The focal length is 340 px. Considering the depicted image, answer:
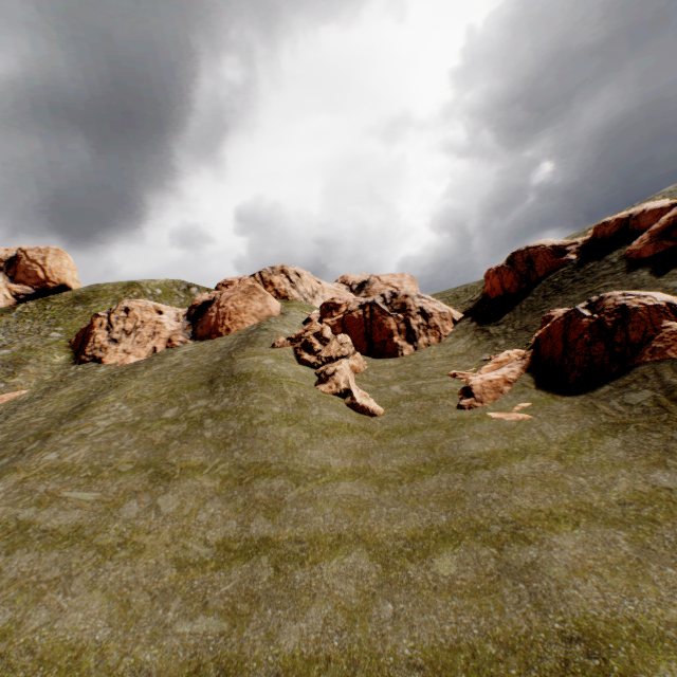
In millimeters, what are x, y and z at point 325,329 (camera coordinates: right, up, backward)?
(-945, 642, -24188)

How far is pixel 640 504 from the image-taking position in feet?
28.8

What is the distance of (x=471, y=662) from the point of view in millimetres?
6543

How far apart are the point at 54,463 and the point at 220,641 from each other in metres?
12.8

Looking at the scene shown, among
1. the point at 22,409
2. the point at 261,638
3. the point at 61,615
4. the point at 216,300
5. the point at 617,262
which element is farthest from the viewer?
the point at 216,300

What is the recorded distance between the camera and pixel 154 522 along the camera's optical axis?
1172 cm

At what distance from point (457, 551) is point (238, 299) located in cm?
2972

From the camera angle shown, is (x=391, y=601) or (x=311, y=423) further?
(x=311, y=423)

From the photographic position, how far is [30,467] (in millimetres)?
15586

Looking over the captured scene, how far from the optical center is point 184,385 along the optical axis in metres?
21.5

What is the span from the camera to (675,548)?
24.7ft

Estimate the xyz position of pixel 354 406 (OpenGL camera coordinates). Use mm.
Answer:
(875, -3641, -18062)

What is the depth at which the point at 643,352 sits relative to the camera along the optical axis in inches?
537

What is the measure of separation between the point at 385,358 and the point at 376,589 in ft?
63.1

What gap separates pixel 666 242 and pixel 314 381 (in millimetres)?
20647

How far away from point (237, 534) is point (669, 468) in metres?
13.0

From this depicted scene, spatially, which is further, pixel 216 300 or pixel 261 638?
pixel 216 300

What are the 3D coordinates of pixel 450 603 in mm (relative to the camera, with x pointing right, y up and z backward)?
(2543, -6039, -7715)

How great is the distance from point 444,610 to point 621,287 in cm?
1876

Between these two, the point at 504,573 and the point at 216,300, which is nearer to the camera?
the point at 504,573

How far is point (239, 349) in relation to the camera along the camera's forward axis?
81.4ft

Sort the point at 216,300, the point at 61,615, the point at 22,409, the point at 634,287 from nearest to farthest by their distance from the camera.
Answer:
the point at 61,615 → the point at 634,287 → the point at 22,409 → the point at 216,300

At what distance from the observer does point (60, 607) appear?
9125 millimetres
